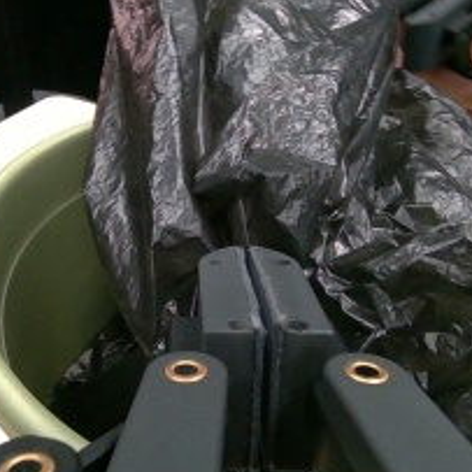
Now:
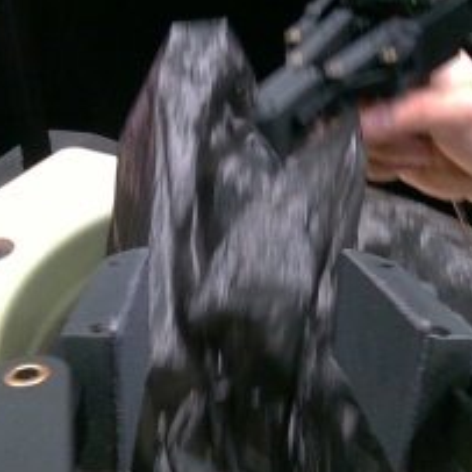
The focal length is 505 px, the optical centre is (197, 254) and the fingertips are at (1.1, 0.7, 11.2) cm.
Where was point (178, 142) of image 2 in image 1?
[179, 5]
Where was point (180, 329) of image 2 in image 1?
[192, 194]
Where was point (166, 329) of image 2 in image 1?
[177, 192]
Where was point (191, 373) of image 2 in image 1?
[206, 240]
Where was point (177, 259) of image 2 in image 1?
[180, 127]
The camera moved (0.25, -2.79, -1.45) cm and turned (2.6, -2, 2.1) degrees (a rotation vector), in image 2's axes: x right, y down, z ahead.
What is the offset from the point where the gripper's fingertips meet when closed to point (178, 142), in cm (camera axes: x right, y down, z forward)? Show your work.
In image 1: (179, 5)
Lens distortion: small
Without the rotation = (179, 5) rotated by (-2.6, 2, -2.1) degrees = (188, 34)
Parallax in y = 34 - 142 = -108 px
Pixels from centre = 34 - 254 = -220 px
Depth = (focal length · move down - pixels from centre · move ahead) / parallax = (505 · (-2.79) - (-220) · (-1.45)) / (-108) = (-1408.95 - 319) / (-108) = -1727.95 / (-108) = 16.0 cm
Right of the camera = (x - centre x) · depth / focal length = (178 - 197) · 16.0 / 505 = -0.6 cm
Down from the camera = (y - centre y) · depth / focal length = (142 - 254) · 16.0 / 505 = -3.5 cm
Offset = (right, down, depth) - fingertips = (-0.6, -3.5, 16.0) - (1.1, 0.7, 11.2) = (-1.7, -4.2, 4.8) cm
Would the fingertips close on that exact spot? no
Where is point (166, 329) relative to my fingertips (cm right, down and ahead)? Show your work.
In image 1: (177, 192)
Lens distortion: small
Without the rotation = (177, 192) rotated by (-2.6, 2, -2.1) degrees = (193, 216)
Parallax in y = 216 - 329 = -113 px
Pixels from centre = 216 - 254 = -38 px
Depth = (focal length · move down - pixels from centre · move ahead) / parallax = (505 · (-2.79) - (-38) · (-1.45)) / (-113) = (-1408.95 - 55.1) / (-113) = -1464.05 / (-113) = 13.0 cm
Right of the camera = (x - centre x) · depth / focal length = (166 - 197) · 13.0 / 505 = -0.8 cm
Down from the camera = (y - centre y) · depth / focal length = (329 - 254) · 13.0 / 505 = 1.9 cm
Offset = (right, down, depth) - fingertips = (-0.8, 1.9, 13.0) - (1.1, 0.7, 11.2) = (-1.9, 1.2, 1.8) cm
Would the fingertips close on that exact spot? maybe
